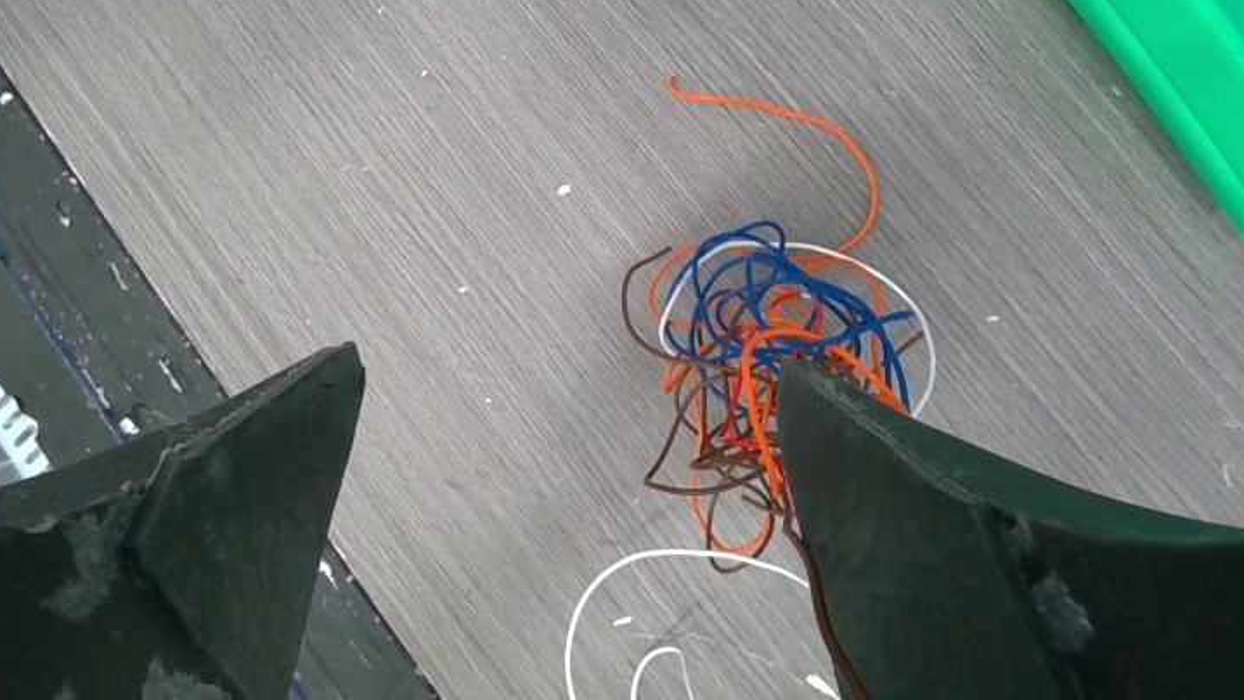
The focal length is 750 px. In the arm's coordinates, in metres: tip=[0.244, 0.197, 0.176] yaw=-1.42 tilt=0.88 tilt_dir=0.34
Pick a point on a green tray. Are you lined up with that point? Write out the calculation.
Green tray: pixel (1189, 2)
Going straight down, the gripper lands at: (660, 317)
Gap right in the picture: about 0.163 m
Gap up in the picture: about 0.100 m
Picture right, in the arm's axes = (cos(yaw), sin(yaw)) = (cos(-1.42), sin(-1.42)) = (0.150, -0.989)
Picture up, in the arm's axes = (-sin(yaw), cos(yaw)) = (0.989, 0.150)
Move = gap right * picture right + gap up * picture up = 0.163 * (0.150, -0.989) + 0.100 * (0.989, 0.150) = (0.123, -0.146) m
Goal = tip + move = (0.244, 0.197) + (0.123, -0.146) = (0.367, 0.051) m
Length of the move = sqrt(0.123^2 + (-0.146)^2) = 0.191 m
Lined up (within 0.02 m)? 0.191 >= 0.02, so no
